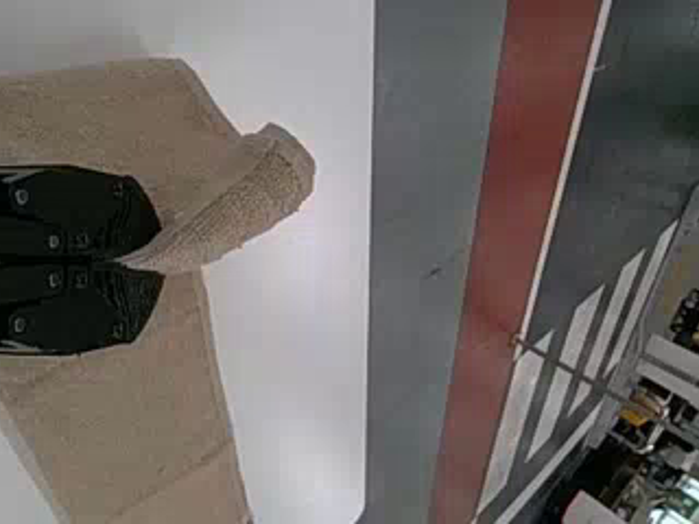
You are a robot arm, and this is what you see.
Looking at this photo, is the point at (x=101, y=367) farther from the camera than the point at (x=381, y=468)? Return JSON. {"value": false}
Give me the range from the camera to the point at (x=662, y=90). Measure in m. Return JSON. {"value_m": 3.5}
Quick one: how much further out is the point at (x=560, y=245) than the point at (x=558, y=175) in m? Return JSON. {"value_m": 0.5}
